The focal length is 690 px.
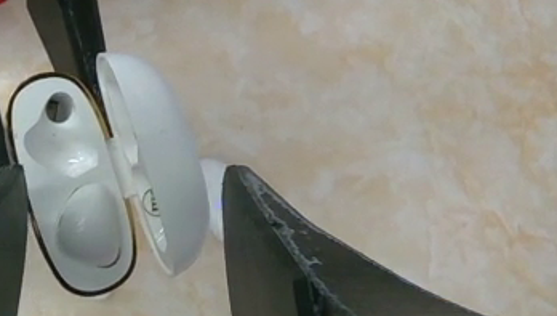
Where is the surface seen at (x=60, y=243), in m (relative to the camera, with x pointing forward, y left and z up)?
(0.154, 0.050, -0.020)

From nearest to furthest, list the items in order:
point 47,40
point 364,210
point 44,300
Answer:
point 47,40, point 44,300, point 364,210

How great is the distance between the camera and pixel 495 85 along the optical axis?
1.907ft

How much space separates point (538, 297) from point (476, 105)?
145mm

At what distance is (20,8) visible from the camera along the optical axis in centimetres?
50.2

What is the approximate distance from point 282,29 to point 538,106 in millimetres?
208

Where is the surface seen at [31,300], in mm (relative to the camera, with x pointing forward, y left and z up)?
(451, 164, -96)

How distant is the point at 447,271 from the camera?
529 millimetres

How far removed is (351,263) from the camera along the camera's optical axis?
9.8 cm

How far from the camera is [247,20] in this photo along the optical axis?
0.545 m

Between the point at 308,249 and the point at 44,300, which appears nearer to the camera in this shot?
the point at 308,249

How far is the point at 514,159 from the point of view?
567mm

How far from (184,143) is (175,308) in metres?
0.341

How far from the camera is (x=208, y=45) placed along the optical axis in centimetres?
53.1

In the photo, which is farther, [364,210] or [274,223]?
[364,210]

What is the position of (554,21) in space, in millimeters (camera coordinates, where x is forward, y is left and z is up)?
(613, -224, 114)

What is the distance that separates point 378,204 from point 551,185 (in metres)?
0.136

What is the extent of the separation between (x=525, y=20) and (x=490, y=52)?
1.85 inches

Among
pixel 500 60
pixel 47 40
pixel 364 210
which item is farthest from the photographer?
pixel 500 60

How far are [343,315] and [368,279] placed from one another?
0.052ft

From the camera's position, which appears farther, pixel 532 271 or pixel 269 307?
pixel 532 271

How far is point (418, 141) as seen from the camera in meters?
0.551

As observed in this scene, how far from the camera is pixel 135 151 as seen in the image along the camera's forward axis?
14.6 centimetres
